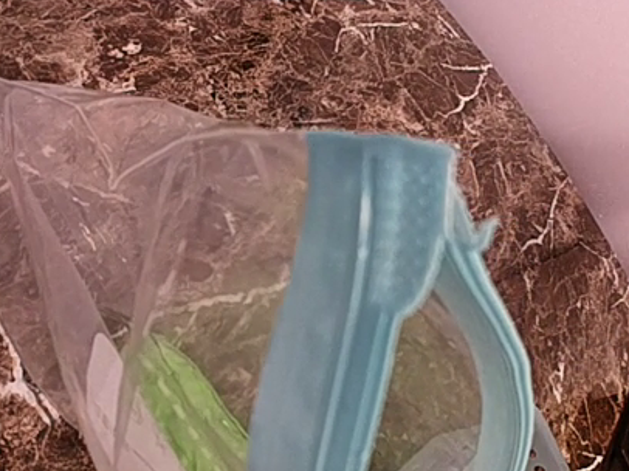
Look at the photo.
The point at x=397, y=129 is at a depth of 47 cm.
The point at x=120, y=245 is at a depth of 29 cm.
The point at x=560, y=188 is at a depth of 60 cm.
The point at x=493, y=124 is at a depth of 57 cm.
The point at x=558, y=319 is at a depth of 49 cm.
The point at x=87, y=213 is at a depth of 29 cm.
